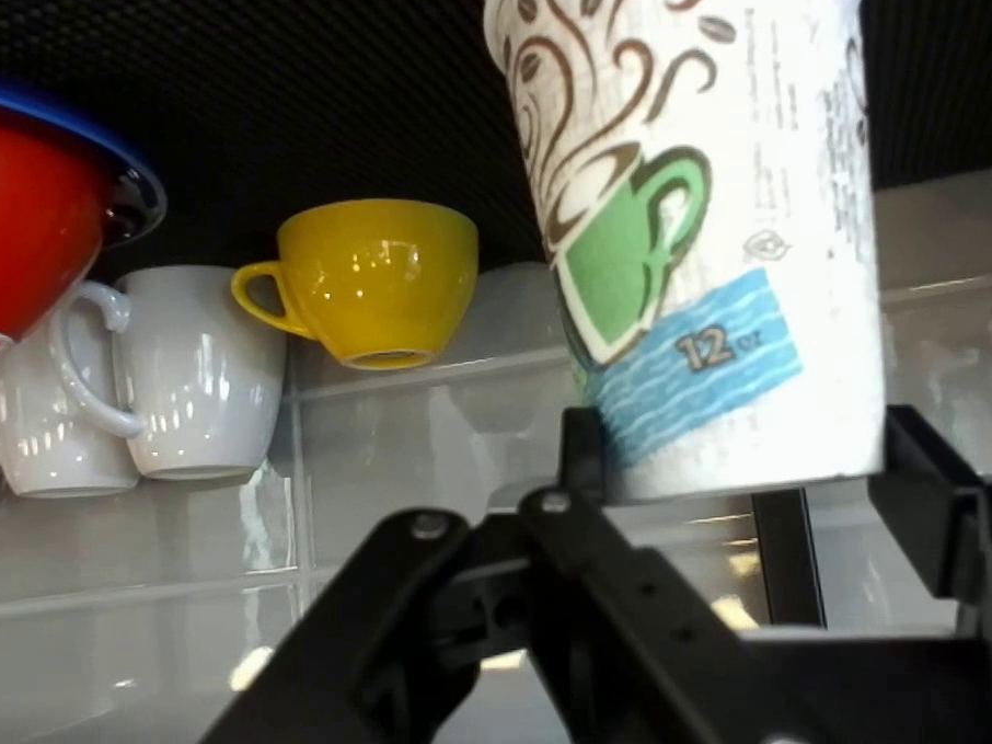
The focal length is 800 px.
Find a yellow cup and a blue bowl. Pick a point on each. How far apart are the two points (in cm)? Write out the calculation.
Yellow cup: at (381, 278), depth ~ 35.0 cm
Blue bowl: at (8, 92), depth ~ 20.5 cm
Gap in the image plane ~ 6.6 cm
Depth gap = 35.0 - 20.5 = 14.5 cm
Straight-line distance = sqrt(gap in the image plane**2 + depth gap**2) = sqrt(6.6**2 + 14.5**2) = 15.9 cm
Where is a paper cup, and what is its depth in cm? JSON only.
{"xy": [708, 230], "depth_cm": 14.1}
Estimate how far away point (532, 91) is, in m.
0.15
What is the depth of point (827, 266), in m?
0.14
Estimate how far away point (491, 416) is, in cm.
44.2
